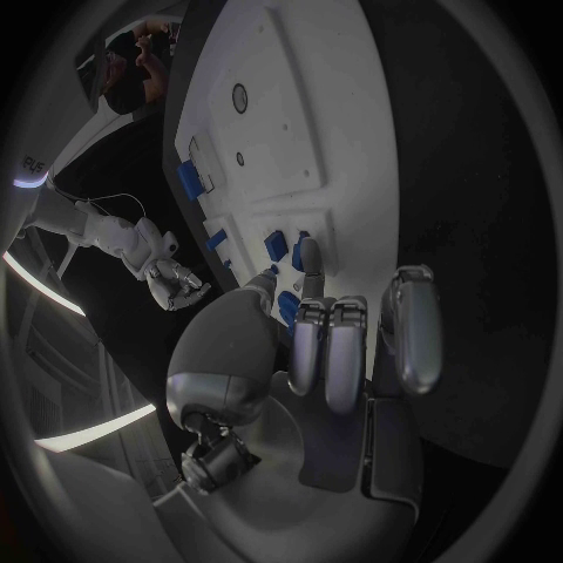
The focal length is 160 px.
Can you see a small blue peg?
Yes.
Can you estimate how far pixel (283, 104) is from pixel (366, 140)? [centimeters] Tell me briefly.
About 6.0 cm, straight-line.
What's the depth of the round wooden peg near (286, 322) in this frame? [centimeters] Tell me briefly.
I can't see the round wooden peg here.
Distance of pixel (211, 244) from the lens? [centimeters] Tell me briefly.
Maybe 26.0 cm.
